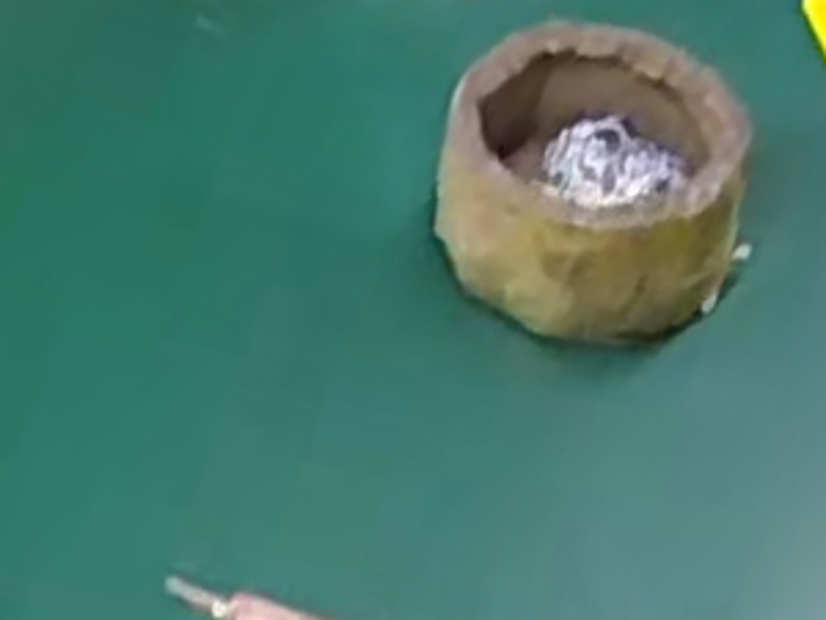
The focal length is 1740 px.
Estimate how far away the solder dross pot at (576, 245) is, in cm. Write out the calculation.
Edge pixels: (591, 23), (593, 343)
Real size ≈ 9.2 cm
Apparent size = √((593 - 591)² + (343 - 23)²) = 320 px
Distance from the camera = focal length × real size / apparent size = 1740 × 9.2 / 320 = 50.0 cm
